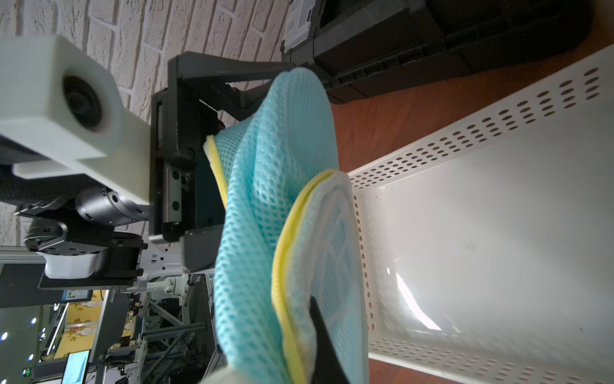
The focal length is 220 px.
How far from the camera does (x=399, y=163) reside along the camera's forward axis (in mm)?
334

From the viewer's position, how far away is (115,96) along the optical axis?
0.104 meters

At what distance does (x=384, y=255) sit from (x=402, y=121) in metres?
0.228

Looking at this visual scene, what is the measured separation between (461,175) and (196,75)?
34.6 centimetres

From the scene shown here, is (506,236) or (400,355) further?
(400,355)

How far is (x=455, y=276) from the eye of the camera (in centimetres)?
29.3

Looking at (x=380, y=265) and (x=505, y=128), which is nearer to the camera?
(x=505, y=128)

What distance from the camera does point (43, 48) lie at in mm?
78

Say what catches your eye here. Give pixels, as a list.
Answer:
- paler white-and-blue panel [335, 249]

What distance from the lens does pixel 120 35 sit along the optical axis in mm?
505

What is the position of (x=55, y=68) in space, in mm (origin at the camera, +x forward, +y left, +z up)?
(79, 88, 41)

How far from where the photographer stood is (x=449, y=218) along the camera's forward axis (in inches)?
12.17

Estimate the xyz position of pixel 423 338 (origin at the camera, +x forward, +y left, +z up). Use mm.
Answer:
(314, -186, -203)

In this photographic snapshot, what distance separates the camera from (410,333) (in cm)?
32.9

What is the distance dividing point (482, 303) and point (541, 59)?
11.21 inches

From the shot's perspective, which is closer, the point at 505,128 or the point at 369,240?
the point at 505,128

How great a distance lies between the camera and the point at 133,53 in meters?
0.529

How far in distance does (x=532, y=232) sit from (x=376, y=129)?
270 millimetres
